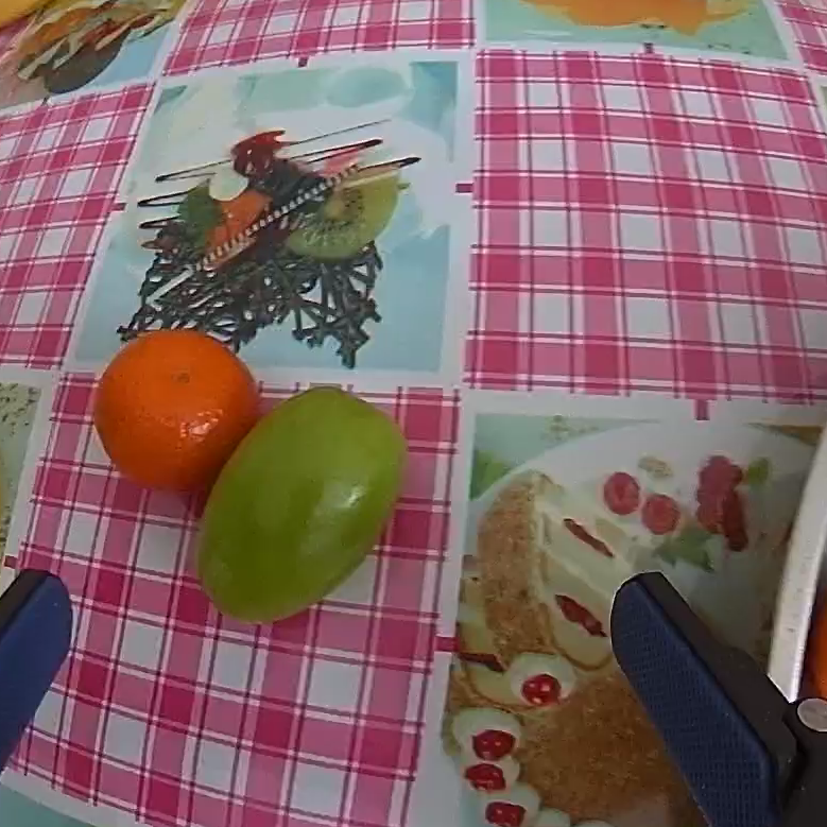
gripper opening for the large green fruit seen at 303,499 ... 0.034 meters
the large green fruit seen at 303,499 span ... 0.054 meters
